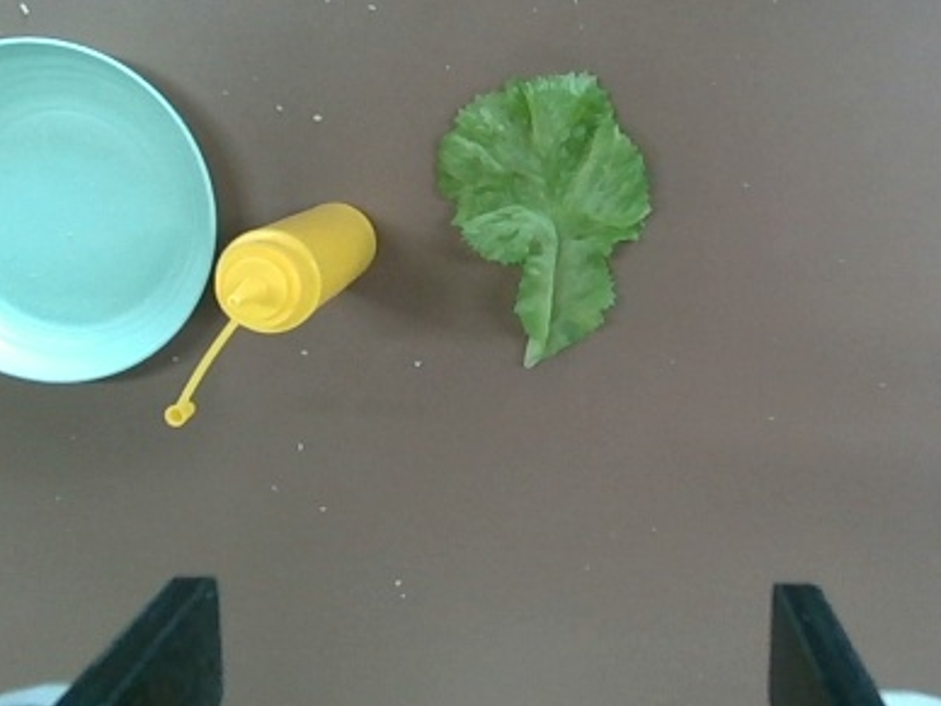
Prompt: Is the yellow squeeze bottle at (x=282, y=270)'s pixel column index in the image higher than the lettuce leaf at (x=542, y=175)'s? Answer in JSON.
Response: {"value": "no"}

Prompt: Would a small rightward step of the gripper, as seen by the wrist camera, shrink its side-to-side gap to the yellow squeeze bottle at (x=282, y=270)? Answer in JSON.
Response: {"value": "no"}

